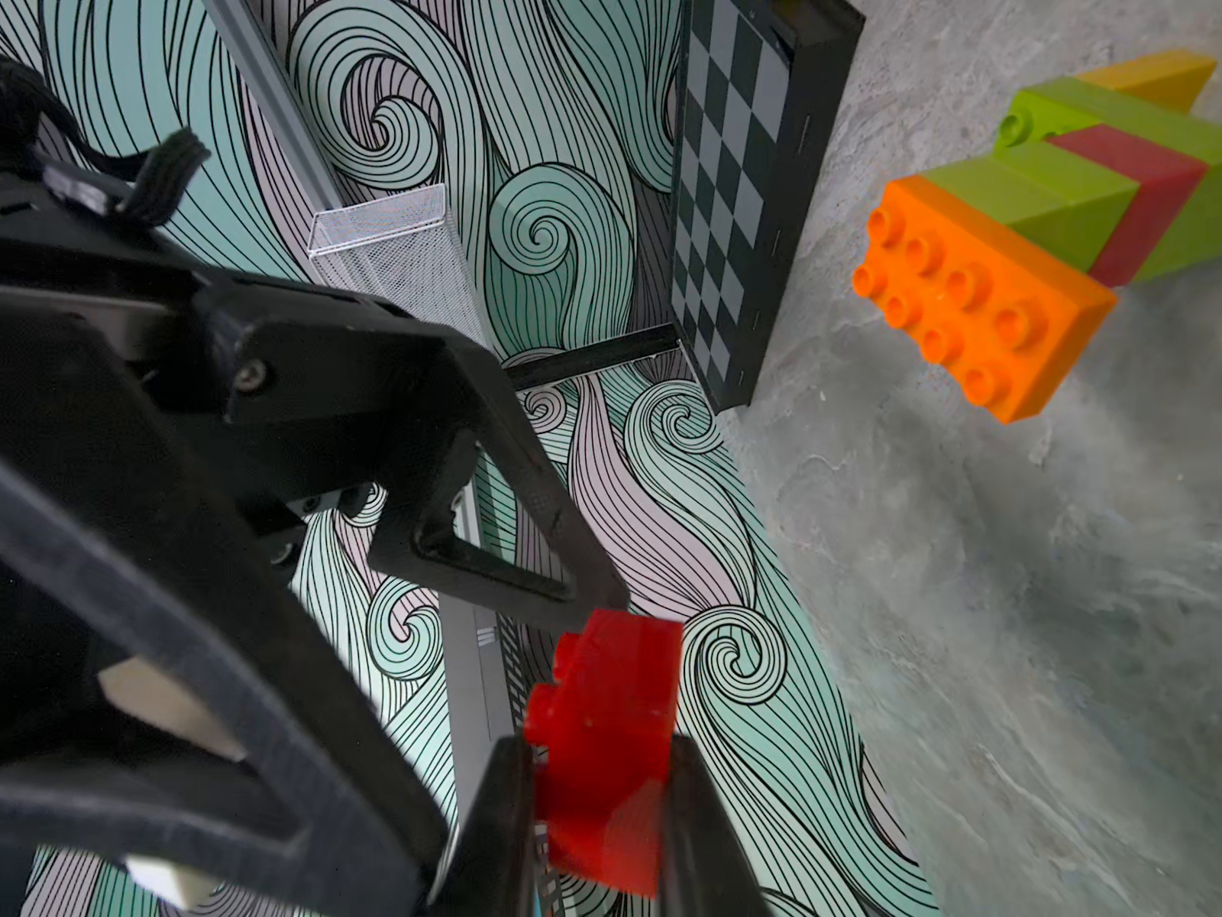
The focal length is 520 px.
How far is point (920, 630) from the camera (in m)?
0.387
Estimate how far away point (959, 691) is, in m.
0.360
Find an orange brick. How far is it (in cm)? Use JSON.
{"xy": [1000, 313], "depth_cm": 12.0}
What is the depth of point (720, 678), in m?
0.614
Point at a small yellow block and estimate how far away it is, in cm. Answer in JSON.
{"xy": [1162, 78], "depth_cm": 15.9}
